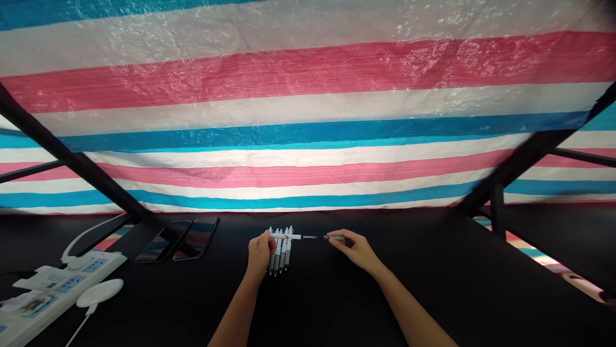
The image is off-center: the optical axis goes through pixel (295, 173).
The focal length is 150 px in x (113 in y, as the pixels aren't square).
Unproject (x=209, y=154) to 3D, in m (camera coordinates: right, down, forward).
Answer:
(-0.207, -0.062, 0.364)

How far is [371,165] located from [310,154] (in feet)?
0.490

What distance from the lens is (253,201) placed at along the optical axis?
1.511 ft

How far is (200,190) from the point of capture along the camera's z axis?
423 mm

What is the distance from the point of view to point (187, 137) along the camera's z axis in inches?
12.33

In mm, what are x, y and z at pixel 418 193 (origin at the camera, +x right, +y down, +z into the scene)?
(371, 75, 457)

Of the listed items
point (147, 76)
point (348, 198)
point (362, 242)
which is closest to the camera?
point (147, 76)

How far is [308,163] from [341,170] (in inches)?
3.25

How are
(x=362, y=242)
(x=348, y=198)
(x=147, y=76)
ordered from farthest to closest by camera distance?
(x=348, y=198) > (x=362, y=242) > (x=147, y=76)

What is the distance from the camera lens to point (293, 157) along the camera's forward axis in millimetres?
343

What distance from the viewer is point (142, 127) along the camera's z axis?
0.304 m

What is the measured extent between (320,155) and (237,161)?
20.0 centimetres

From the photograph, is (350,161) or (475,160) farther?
(475,160)

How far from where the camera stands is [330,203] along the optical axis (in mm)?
473

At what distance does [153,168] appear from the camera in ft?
1.229

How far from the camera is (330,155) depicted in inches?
13.15

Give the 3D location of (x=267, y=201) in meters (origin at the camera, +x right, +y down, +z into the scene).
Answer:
(-0.086, 0.109, 0.456)

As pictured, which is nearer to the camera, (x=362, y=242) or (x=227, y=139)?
(x=227, y=139)

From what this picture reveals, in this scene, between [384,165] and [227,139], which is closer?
[227,139]

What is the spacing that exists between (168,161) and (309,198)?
39.3 cm

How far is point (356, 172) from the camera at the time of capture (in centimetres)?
37.1

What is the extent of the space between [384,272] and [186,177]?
514 millimetres

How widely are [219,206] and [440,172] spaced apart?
25.41 inches
